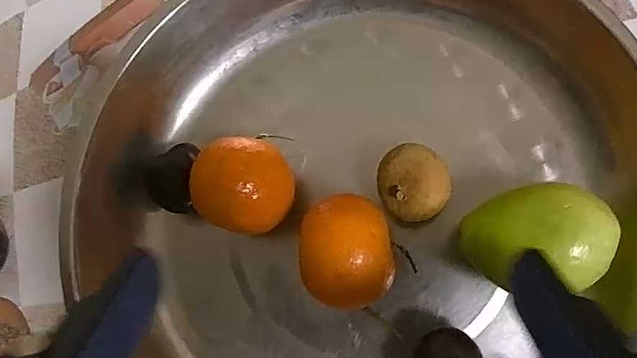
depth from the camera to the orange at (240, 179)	0.138 metres
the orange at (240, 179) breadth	0.036 metres
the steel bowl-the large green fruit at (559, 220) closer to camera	the large green fruit
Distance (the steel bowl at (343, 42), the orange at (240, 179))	0.076 metres
